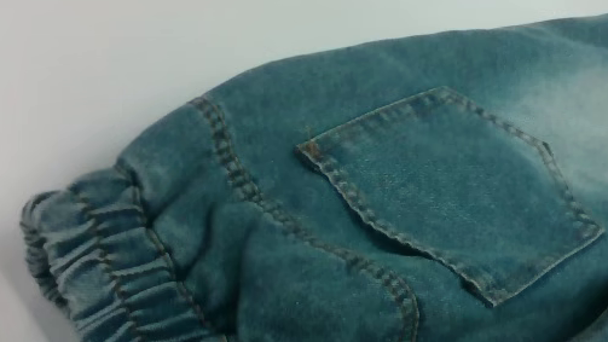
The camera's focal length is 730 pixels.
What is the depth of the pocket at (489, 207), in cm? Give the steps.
Real size ≈ 11.7 cm
Endpoints: (356, 118), (566, 259)
Size in the image = √((566 - 356)² + (259 - 118)²) = 253 px
Depth = focal length × real size / size in the image = 730 × 11.7 / 253 = 33.8 cm
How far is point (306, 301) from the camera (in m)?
0.268
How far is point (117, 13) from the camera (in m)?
0.354
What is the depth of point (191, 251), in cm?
26.7
